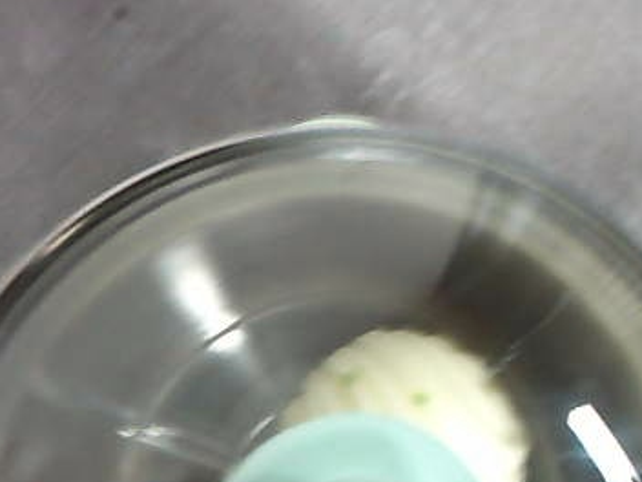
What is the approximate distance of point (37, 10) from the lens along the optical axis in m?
0.32

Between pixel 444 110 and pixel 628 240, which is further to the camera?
pixel 444 110

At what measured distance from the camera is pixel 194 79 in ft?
1.04

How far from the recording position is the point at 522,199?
0.16m

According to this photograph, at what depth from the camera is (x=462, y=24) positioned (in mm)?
320

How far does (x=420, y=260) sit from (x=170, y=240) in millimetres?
48

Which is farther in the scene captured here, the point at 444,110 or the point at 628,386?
the point at 444,110

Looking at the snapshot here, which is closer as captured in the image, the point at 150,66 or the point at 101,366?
the point at 101,366

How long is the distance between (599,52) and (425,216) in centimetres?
19.1

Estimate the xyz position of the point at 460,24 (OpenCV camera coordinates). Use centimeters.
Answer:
(5.3, -8.2, 32.0)

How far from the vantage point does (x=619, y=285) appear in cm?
15.2

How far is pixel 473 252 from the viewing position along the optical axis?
6.32 inches

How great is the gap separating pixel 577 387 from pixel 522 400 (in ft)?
0.04

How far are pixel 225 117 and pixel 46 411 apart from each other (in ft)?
0.58

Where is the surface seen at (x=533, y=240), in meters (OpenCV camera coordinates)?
(0.041, 0.000, 0.156)

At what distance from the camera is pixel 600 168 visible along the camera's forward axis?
0.31 m

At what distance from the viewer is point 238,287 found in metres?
0.16

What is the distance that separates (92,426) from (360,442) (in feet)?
0.20

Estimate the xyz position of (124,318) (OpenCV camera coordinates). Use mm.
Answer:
(-36, 15, 158)

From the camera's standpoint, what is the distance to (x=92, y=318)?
156 mm
